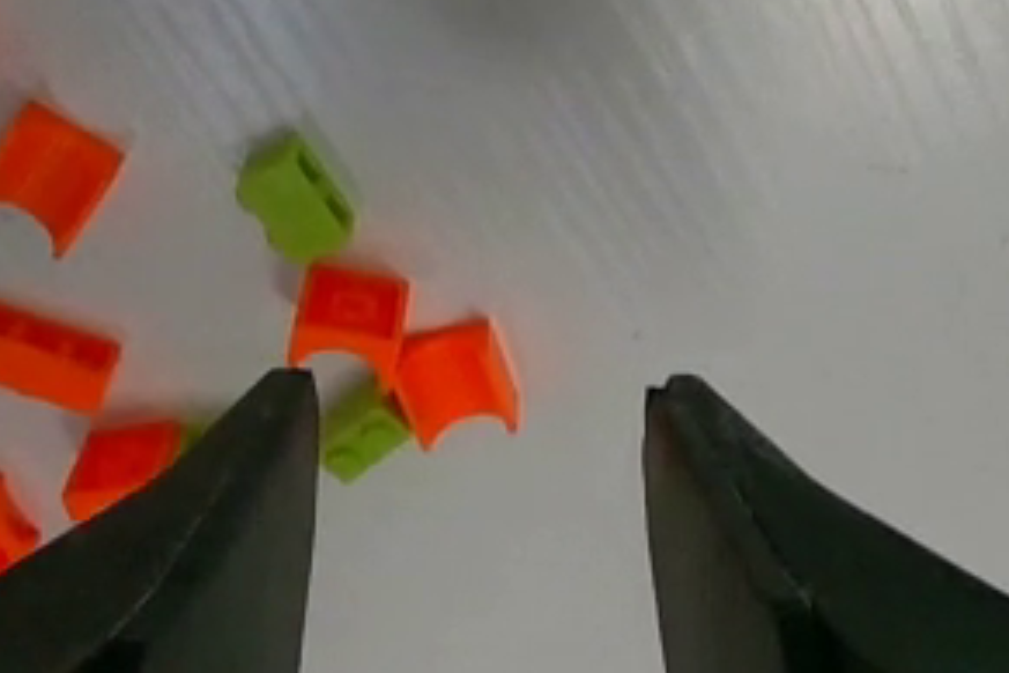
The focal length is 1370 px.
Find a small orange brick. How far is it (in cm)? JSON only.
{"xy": [351, 310], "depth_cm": 20.1}
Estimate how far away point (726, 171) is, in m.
0.196
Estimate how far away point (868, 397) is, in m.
0.217
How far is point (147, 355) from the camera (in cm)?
21.7
